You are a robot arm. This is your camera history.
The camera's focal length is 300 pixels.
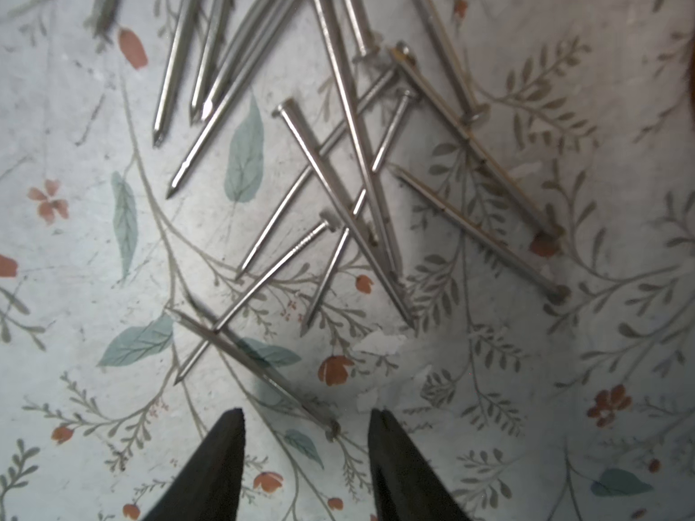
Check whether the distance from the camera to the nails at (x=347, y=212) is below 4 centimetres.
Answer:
no
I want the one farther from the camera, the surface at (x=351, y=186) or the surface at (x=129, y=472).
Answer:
the surface at (x=129, y=472)
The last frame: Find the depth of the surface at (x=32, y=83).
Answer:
6.6 centimetres
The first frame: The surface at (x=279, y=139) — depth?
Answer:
8.2 centimetres
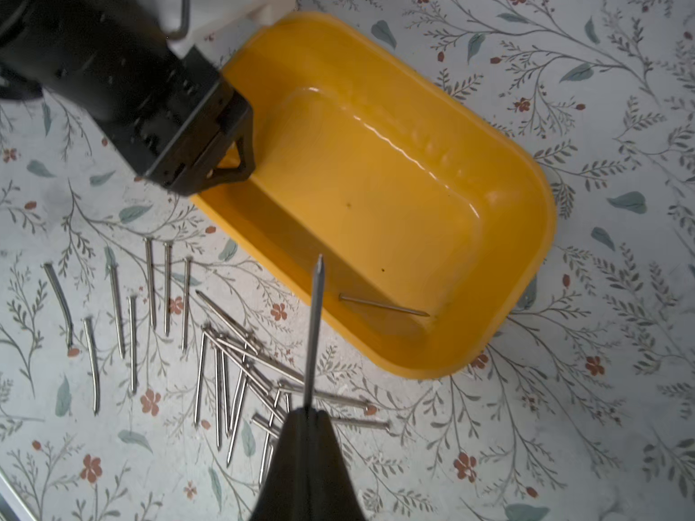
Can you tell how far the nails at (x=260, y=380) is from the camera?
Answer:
24.0 centimetres
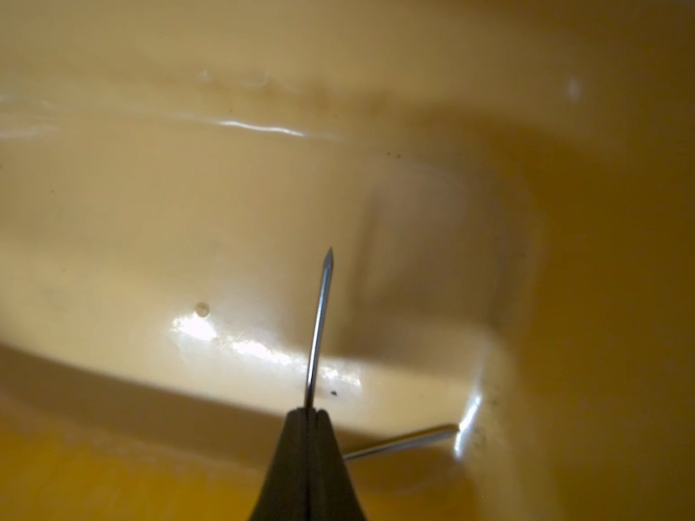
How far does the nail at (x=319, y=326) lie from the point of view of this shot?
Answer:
11.5 centimetres
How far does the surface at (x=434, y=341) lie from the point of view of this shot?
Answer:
11.6 centimetres
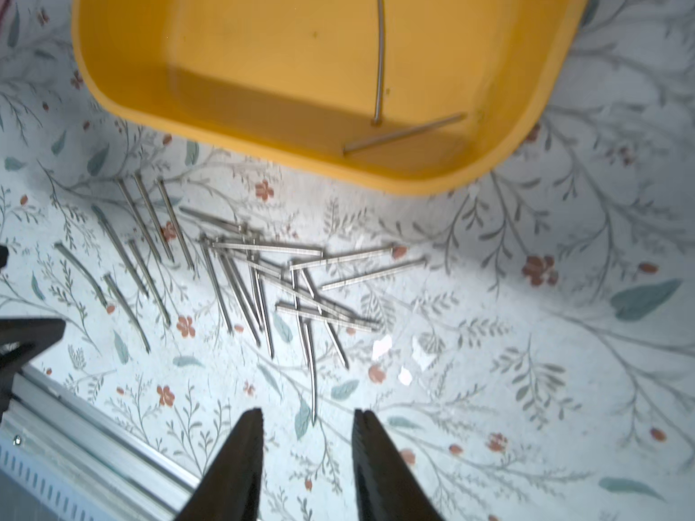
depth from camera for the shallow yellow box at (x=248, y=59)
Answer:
20.5 centimetres
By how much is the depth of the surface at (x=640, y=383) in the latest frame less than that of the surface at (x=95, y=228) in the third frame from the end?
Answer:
4.9 centimetres
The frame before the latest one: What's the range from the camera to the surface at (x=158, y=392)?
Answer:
12.2 centimetres
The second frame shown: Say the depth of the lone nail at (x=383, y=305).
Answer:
25.4 centimetres
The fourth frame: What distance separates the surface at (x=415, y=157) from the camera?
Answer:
19.6 centimetres
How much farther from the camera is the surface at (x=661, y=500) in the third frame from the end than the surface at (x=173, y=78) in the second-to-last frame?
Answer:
16.7 centimetres
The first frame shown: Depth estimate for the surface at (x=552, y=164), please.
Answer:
10.1 centimetres
